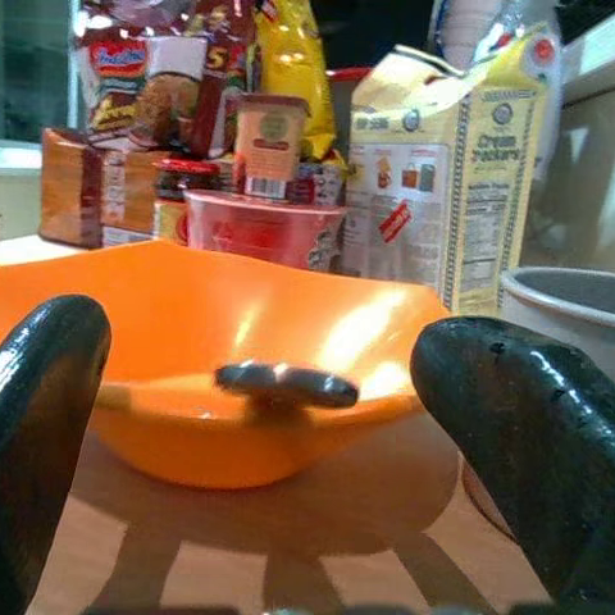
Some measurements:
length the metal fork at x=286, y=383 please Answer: Around 2.7 centimetres
